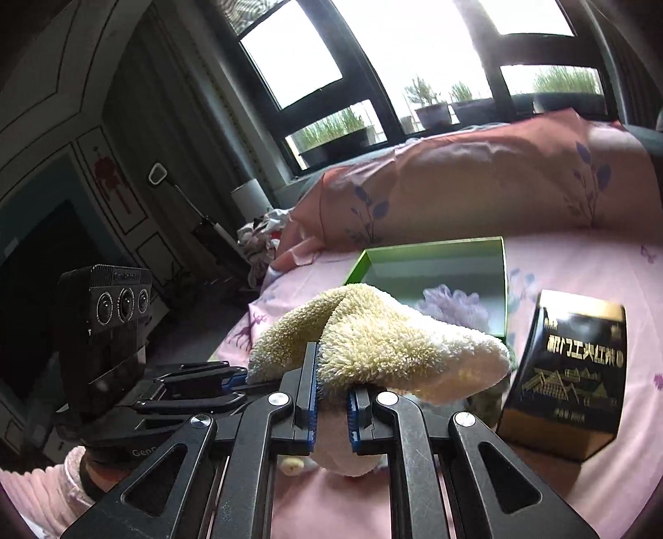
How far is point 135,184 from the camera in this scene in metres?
1.844

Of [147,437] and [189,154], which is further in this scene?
[189,154]

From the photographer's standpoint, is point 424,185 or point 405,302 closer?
point 405,302

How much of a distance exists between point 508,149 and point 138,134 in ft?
8.257

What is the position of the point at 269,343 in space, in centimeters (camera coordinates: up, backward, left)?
(-3.4, -14.0, 3.4)

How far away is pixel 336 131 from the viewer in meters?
1.238

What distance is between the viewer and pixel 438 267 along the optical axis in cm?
44.0

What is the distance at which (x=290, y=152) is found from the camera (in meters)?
1.386

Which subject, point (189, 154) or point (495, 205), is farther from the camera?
point (189, 154)

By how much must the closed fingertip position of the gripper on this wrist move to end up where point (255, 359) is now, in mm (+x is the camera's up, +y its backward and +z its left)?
(-7, -8, 44)

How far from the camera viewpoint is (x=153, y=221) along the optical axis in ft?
6.654

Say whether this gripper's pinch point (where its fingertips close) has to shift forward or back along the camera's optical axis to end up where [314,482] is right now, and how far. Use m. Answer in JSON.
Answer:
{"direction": "forward", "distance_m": 0.115}

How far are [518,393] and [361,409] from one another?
6.78 inches

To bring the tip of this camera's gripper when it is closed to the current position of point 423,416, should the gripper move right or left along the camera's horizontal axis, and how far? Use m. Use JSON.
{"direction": "right", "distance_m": 0.031}

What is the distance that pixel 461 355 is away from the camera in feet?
0.337

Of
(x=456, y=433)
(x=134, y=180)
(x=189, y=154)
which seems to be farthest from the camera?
(x=134, y=180)

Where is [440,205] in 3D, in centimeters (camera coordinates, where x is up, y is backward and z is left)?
(18.6, -54.3, -26.2)

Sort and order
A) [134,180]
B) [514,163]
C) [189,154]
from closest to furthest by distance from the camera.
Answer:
[514,163] < [189,154] < [134,180]

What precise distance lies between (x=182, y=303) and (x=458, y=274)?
2.319 metres

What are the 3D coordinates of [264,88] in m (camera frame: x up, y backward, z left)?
(1.124, -1.122, 0.373)

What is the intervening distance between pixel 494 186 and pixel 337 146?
1.049 m

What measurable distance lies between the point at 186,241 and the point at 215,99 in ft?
4.609

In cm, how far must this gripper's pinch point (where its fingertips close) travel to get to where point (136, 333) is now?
13.0

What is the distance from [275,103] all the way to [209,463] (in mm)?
1592

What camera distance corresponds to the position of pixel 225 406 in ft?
0.361

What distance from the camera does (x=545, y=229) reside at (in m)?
0.392

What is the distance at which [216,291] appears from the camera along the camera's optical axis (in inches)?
83.16
